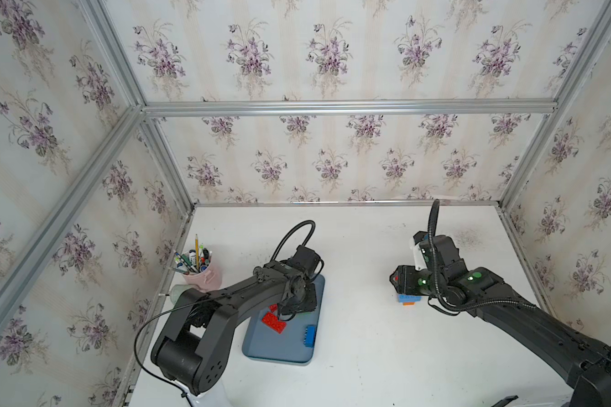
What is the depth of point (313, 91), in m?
0.971
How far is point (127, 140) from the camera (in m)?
0.871
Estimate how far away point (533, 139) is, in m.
1.063
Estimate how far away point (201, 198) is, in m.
1.249
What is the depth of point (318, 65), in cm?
91.6
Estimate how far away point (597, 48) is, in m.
0.836
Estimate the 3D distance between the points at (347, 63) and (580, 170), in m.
0.711
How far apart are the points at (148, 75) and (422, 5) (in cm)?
73.8
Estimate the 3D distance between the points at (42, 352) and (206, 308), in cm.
42.2
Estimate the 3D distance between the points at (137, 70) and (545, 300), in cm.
136.0
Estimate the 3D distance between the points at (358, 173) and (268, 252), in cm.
42.3
